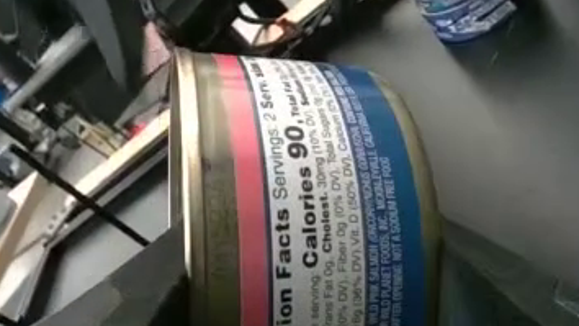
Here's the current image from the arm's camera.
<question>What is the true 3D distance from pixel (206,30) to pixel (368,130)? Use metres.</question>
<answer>Estimated: 0.499 metres.</answer>
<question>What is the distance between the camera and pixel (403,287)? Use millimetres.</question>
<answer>It's about 87 millimetres away.</answer>
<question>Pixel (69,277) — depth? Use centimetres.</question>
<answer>It's roughly 64.0 centimetres from the lens.</answer>
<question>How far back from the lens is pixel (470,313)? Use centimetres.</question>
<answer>About 8.2 centimetres from the camera.</answer>
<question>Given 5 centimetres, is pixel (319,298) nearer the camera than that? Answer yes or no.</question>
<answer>No.</answer>
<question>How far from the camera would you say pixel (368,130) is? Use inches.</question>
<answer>Maybe 3.6 inches.</answer>
